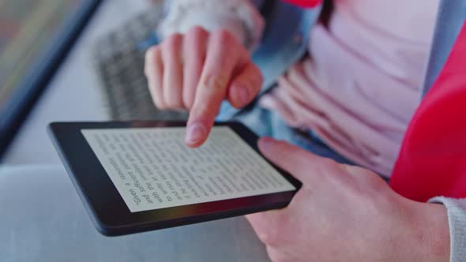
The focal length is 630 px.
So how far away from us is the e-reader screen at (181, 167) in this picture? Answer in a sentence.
The distance from the camera to the e-reader screen at (181, 167) is 43.1 centimetres.
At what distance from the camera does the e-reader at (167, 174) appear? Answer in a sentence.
The camera is separated from the e-reader at (167, 174) by 41.7 centimetres.
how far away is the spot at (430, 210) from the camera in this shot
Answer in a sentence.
The distance between the lens and the spot at (430, 210) is 40.7 centimetres.
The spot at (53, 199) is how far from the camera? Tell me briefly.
The scene depth at the spot at (53, 199) is 44.2 centimetres.
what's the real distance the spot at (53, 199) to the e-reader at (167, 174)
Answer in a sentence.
The segment joining the spot at (53, 199) and the e-reader at (167, 174) has a length of 8.8 centimetres.
